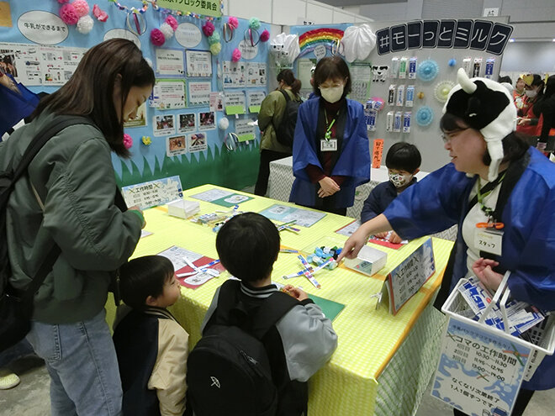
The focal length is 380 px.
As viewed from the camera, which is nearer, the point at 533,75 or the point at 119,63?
the point at 119,63

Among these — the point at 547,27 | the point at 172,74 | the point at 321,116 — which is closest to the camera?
the point at 321,116

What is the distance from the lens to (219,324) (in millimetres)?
1039

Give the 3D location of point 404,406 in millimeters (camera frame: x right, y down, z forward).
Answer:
(442, 694, 1340)

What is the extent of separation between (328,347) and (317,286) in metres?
0.42

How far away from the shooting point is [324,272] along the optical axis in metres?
1.55

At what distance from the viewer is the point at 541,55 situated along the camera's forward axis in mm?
9781

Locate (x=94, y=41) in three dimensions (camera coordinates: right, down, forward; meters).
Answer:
(-1.40, -1.27, 2.93)

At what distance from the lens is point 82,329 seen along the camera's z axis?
102 cm

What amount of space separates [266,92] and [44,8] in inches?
105

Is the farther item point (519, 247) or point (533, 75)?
point (533, 75)

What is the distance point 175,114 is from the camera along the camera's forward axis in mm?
3723

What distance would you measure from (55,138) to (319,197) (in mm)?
1670

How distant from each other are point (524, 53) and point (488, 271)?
37.8ft

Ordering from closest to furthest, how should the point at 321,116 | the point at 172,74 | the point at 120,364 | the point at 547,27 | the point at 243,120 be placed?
1. the point at 120,364
2. the point at 321,116
3. the point at 172,74
4. the point at 243,120
5. the point at 547,27

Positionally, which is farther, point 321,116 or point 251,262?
point 321,116

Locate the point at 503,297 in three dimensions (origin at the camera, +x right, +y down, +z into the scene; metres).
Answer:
(0.55, 0.22, 0.94)

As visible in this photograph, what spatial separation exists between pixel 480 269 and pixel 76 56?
2989 millimetres

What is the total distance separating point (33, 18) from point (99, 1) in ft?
1.79

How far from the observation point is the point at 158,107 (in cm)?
354

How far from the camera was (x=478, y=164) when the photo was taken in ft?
3.46

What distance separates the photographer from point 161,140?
365 cm

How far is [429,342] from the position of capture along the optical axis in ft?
5.20
